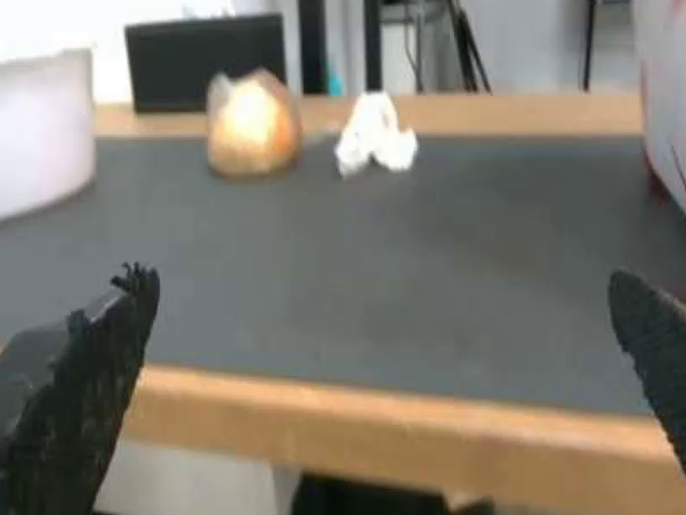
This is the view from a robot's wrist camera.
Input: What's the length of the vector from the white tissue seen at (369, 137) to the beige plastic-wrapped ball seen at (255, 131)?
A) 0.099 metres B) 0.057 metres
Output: A
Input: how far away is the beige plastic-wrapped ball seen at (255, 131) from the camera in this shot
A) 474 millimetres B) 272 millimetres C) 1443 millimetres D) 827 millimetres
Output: A
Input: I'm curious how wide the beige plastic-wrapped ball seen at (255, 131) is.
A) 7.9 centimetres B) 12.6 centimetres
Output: A
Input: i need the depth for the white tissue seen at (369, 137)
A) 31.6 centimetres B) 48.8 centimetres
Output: B
